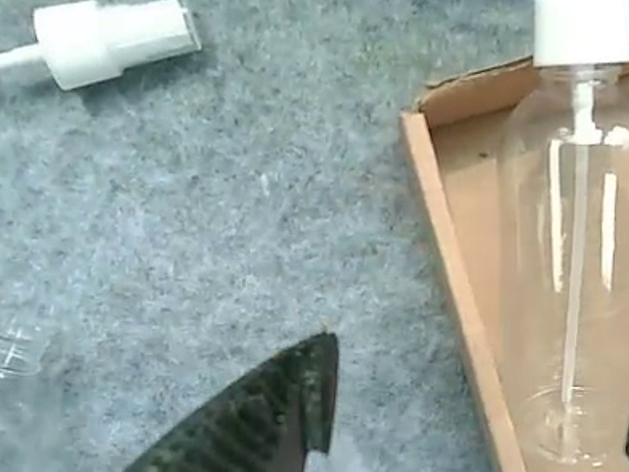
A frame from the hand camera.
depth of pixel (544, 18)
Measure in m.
The camera is 0.163 metres from pixel (544, 18).
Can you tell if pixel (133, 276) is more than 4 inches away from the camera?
Yes.
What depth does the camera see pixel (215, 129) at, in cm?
Roughly 22.6 centimetres.
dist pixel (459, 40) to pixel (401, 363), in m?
0.102 metres
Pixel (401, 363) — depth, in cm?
About 22.2 centimetres.
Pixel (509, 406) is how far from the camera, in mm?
It's about 219 millimetres away.
